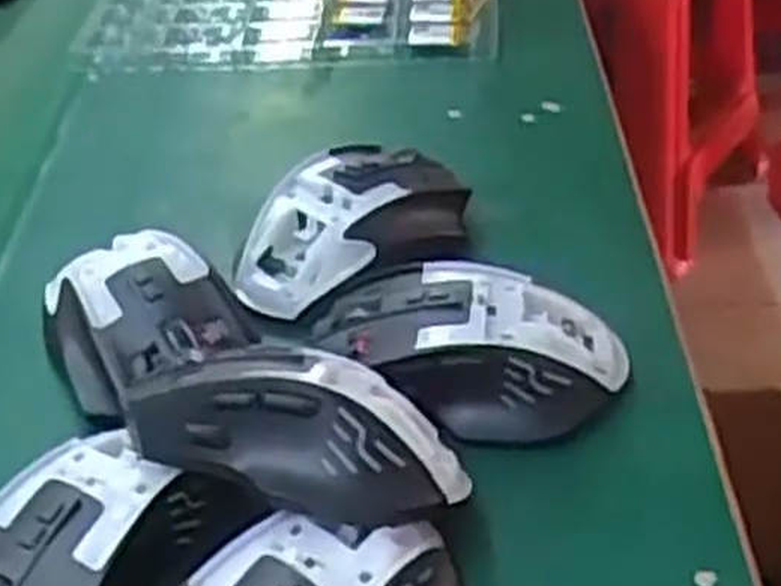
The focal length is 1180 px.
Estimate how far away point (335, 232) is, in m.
0.49
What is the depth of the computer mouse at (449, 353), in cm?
44.4
